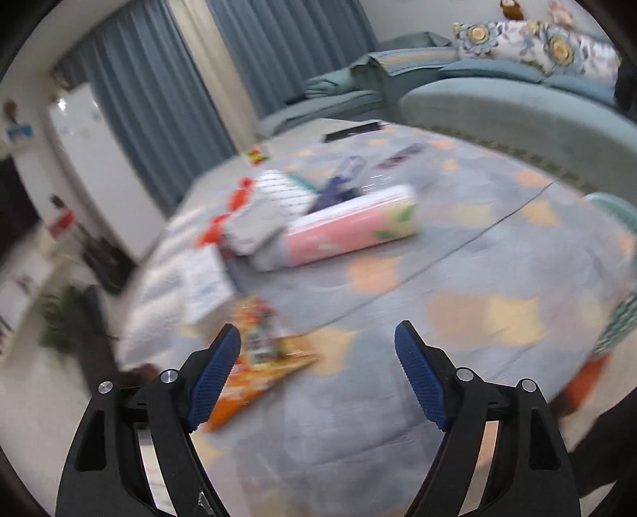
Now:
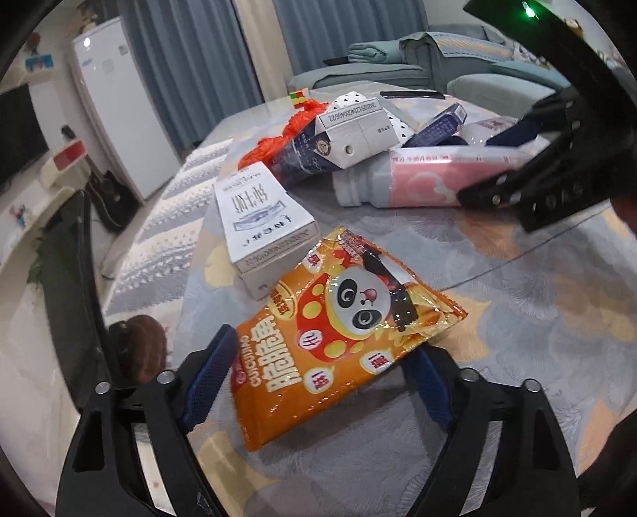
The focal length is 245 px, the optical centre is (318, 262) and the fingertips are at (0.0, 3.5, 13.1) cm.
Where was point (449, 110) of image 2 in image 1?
[340, 170]
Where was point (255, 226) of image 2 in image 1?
[205, 298]
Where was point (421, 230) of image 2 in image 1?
[317, 280]
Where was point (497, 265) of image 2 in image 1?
[368, 299]
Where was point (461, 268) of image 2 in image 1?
[338, 308]
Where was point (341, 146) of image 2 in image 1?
[246, 239]
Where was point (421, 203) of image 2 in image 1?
[317, 257]
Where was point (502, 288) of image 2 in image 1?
[367, 316]
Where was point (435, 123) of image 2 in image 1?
[330, 185]
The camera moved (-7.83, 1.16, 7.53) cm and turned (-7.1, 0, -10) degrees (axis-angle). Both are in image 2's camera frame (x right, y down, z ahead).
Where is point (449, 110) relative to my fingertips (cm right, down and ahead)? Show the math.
In image 1: (340, 170)
Lens distortion: too large to triangulate
Depth: about 17.0 cm
Right of the camera: about 12.1 cm
Down from the camera: about -14.0 cm
From the fingertips = (right, down, depth) - fingertips = (12.1, -14.0, 17.0) - (0.0, 3.5, 13.1) = (12.1, -17.5, 3.9) cm
Would the fingertips close on that exact spot? no
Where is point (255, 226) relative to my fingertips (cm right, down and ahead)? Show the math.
In image 1: (205, 298)
Lens distortion: too large to triangulate
Depth: about 15.7 cm
Right of the camera: about -4.2 cm
Down from the camera: about -2.4 cm
From the fingertips = (right, down, depth) - fingertips = (-4.2, -2.4, 15.7) - (0.0, 3.5, 13.1) = (-4.2, -5.9, 2.6) cm
Would the fingertips close on that exact spot? no
